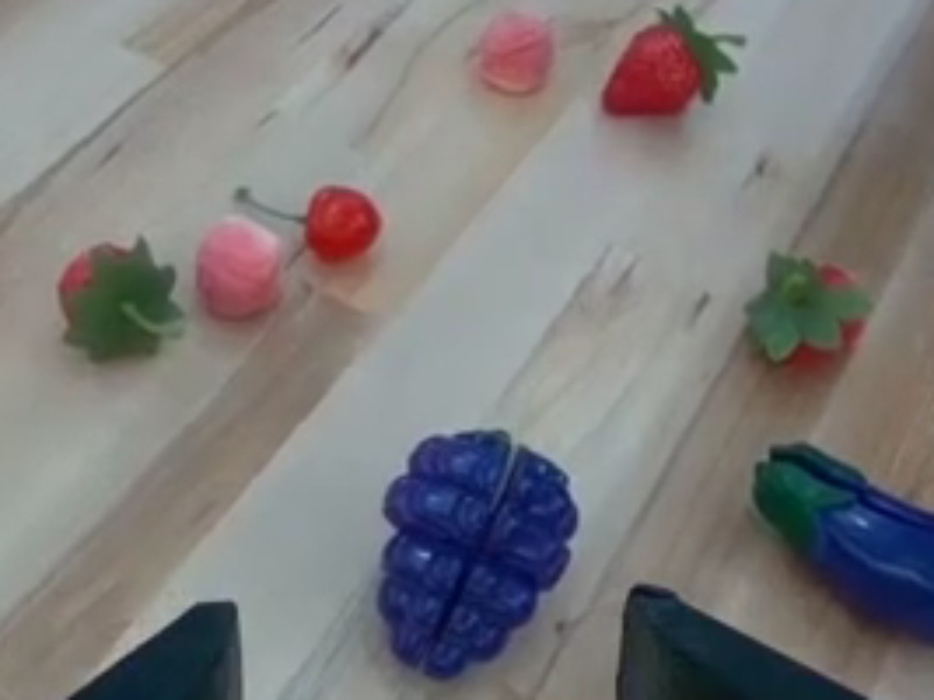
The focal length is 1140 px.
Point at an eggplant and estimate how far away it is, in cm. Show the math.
Location: (897, 547)
Edge pixels: (854, 609), (906, 501)
Size in the image = sqrt((906 - 854)^2 + (609 - 501)^2) = 120 px
True size ≈ 3.2 cm
Depth = focal length * true size / size in the image = 1140 * 3.2 / 120 = 30.4 cm
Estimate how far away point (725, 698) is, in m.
0.082
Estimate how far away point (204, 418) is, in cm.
34.2
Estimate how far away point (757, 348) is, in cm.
37.1
